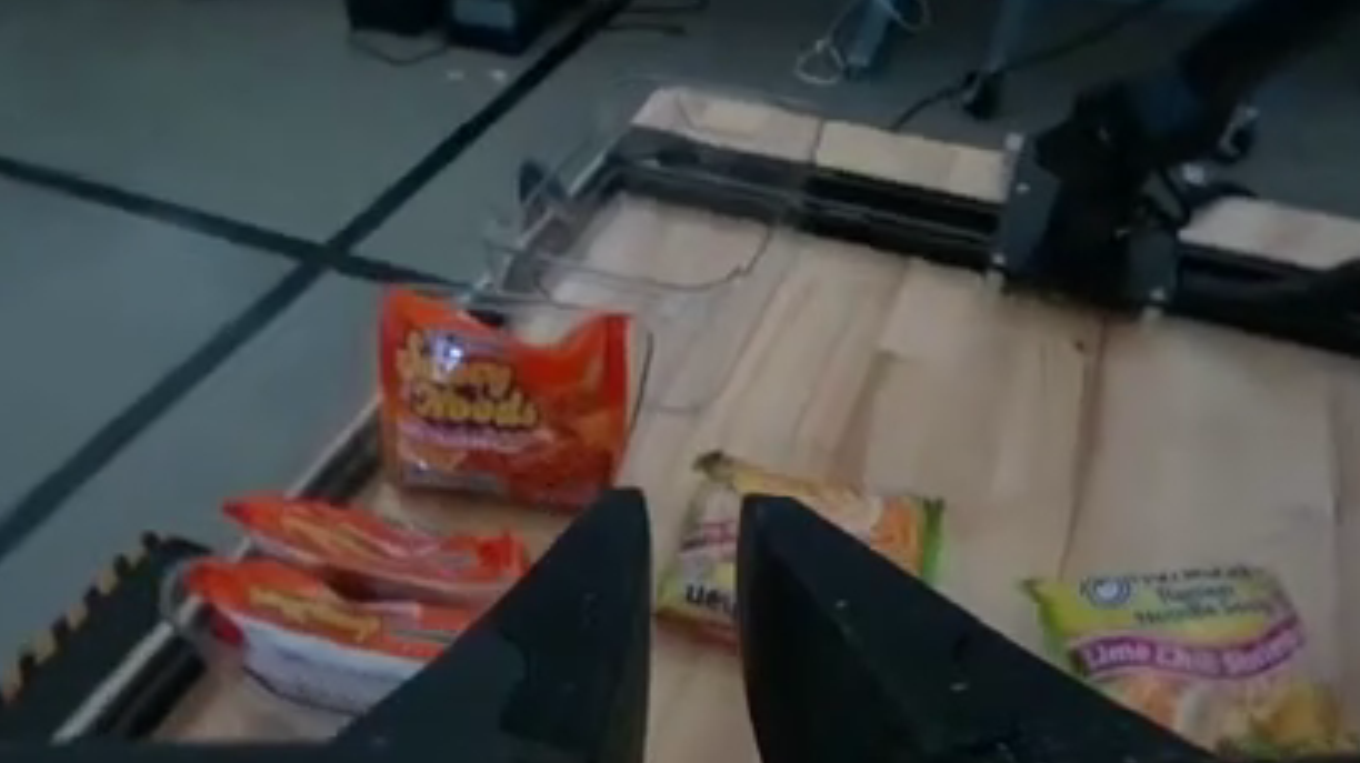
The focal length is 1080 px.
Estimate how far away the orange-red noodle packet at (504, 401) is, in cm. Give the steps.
Physical size ≈ 14.0 cm
Edge pixels: (380, 388), (628, 415)
Size in pixels = √((628 − 380)² + (415 − 388)²) = 249 px
Depth = focal length × physical size ÷ size in pixels = 1080 × 14.0 ÷ 249 = 60.7 cm
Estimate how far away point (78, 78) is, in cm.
302.2
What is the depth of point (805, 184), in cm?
88.4
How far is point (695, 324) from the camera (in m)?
0.766
